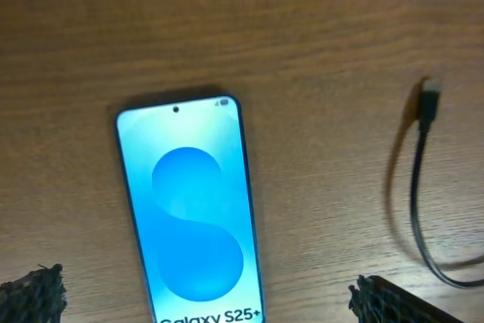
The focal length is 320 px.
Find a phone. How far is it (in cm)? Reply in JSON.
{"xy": [180, 138], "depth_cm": 19.4}
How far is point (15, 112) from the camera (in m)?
0.196
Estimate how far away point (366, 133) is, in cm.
20.6
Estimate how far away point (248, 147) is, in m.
0.205
